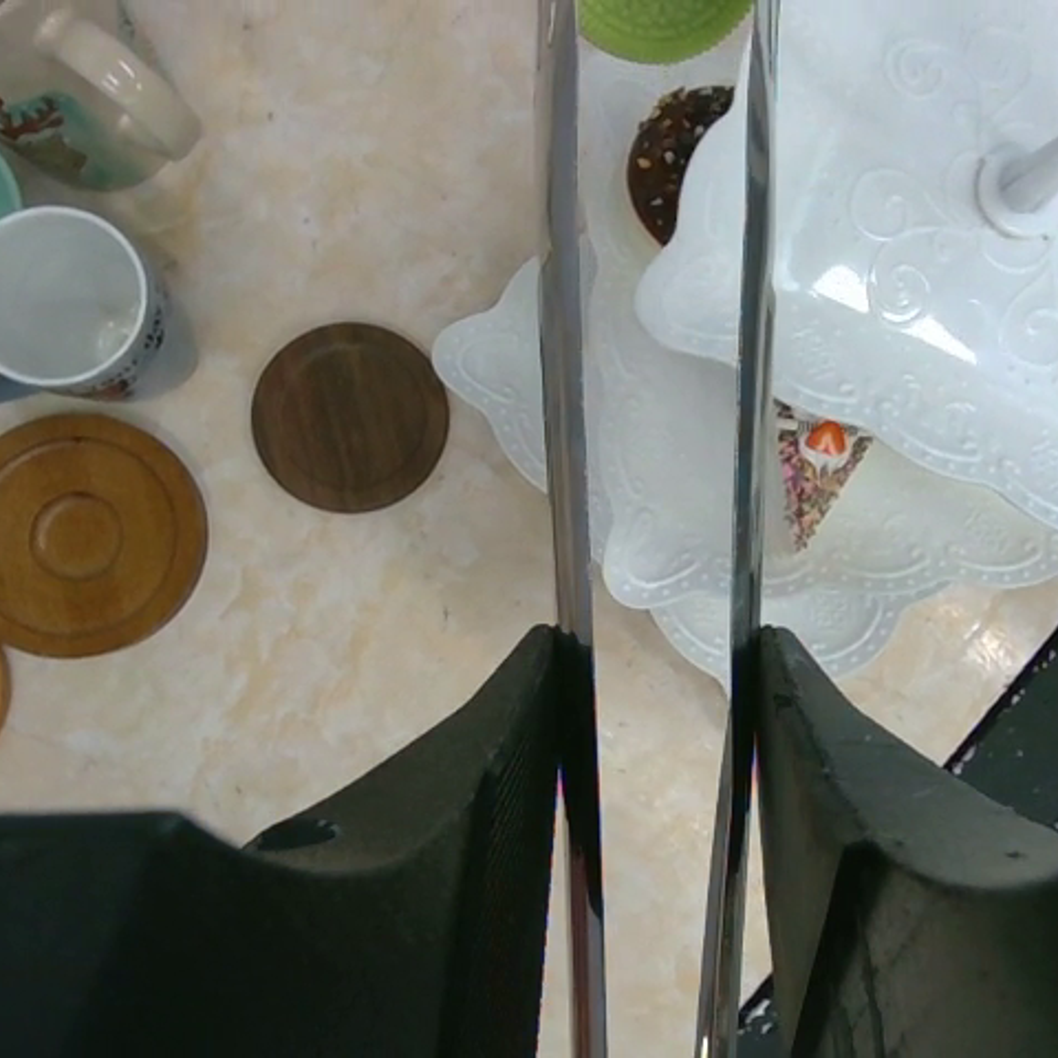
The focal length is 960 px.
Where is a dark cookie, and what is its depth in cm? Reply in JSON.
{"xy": [655, 192], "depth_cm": 31.8}
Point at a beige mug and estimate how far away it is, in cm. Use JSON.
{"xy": [38, 67], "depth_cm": 33.7}
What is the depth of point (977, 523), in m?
0.34
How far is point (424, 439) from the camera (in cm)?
44.9
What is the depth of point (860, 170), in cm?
21.7
